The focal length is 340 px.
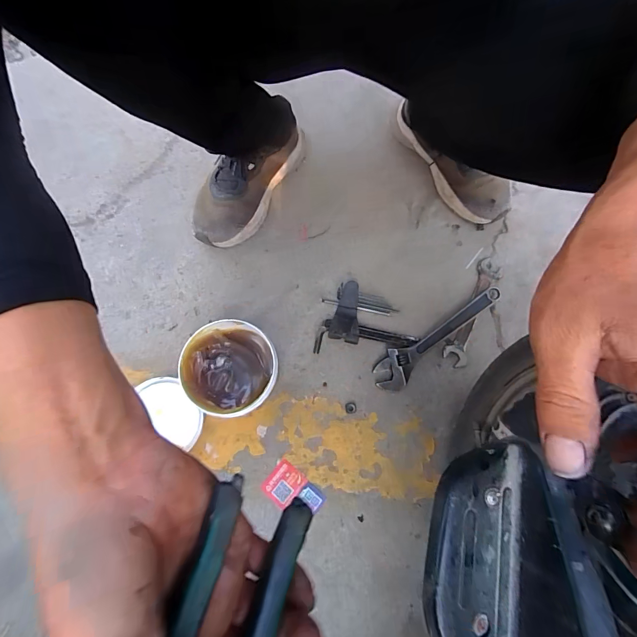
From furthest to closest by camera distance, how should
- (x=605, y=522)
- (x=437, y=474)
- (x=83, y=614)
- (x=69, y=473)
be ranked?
1. (x=437, y=474)
2. (x=605, y=522)
3. (x=69, y=473)
4. (x=83, y=614)

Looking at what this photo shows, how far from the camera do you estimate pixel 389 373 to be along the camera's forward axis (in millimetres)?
539

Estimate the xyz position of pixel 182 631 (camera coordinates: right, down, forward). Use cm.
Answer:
(-5.7, 13.1, 14.5)

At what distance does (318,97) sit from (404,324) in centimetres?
47.1

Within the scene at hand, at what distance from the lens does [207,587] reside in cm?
15.2

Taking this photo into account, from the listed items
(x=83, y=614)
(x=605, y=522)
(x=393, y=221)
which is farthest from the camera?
(x=393, y=221)

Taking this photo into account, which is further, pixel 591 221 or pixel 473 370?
pixel 473 370

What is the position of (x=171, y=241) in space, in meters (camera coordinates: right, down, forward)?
(-0.258, -0.136, 0.603)

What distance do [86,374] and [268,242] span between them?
0.464 m

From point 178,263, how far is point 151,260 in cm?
4.7

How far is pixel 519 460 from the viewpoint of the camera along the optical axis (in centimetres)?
29.3

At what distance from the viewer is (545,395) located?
0.155 m

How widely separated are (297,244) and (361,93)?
0.340 m

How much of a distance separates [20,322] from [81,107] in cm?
70.0

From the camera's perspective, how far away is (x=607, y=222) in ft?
0.541

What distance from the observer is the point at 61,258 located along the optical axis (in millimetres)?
215

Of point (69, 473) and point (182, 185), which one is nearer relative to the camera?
point (69, 473)

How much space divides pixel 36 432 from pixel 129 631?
91 millimetres

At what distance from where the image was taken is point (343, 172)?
2.146 feet

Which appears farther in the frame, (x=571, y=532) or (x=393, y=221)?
(x=393, y=221)

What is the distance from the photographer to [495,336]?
1.851 feet

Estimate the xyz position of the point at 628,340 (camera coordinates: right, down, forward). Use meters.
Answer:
(0.124, 0.009, 0.138)

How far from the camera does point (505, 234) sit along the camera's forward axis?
0.608 metres
